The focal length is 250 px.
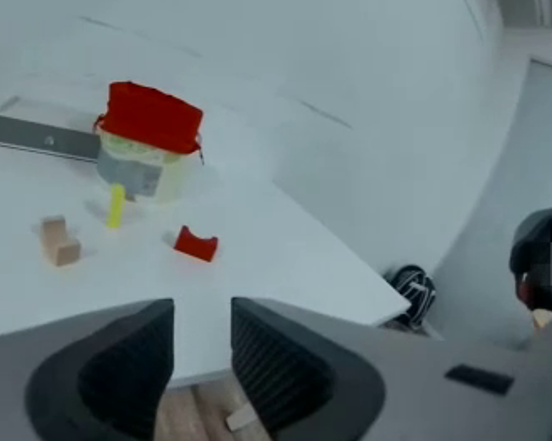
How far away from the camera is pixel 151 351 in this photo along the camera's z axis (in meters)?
0.089

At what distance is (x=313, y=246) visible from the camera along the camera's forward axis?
24.15 inches

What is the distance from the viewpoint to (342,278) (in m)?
0.543

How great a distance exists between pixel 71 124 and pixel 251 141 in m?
0.548

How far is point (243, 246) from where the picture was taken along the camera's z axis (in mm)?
464

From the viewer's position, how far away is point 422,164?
5.284 ft

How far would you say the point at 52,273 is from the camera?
0.205m

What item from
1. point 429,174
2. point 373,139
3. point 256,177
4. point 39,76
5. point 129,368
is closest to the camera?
point 129,368

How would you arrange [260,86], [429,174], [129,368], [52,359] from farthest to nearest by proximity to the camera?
[429,174] > [260,86] > [129,368] > [52,359]

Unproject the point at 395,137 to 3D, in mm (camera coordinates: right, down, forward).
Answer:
(632, -403, 1271)

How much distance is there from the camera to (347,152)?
3.638ft

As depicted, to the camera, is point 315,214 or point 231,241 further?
point 315,214

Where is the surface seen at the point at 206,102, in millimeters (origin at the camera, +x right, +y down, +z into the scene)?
(-185, -335, 645)

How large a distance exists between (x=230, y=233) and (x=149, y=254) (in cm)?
18.4

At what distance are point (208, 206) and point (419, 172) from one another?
158.0 cm

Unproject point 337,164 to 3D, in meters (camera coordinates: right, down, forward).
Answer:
(0.271, -0.237, 1.111)

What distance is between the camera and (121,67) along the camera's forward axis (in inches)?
18.20

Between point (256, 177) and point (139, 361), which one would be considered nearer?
point (139, 361)

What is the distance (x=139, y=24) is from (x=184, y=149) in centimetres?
37.6

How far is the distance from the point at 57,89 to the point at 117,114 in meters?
0.300

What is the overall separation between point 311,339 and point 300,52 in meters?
0.862

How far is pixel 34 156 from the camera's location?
1.099ft

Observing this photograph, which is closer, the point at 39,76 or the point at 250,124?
the point at 39,76
